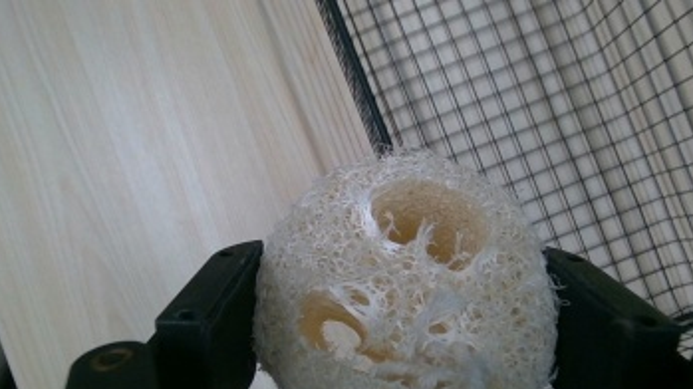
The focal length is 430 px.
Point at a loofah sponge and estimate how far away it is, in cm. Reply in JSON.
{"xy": [406, 312], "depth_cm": 7.6}
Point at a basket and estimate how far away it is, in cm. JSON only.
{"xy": [578, 94], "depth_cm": 25.2}
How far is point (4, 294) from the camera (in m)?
0.258
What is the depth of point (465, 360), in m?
0.074
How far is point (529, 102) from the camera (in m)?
0.253
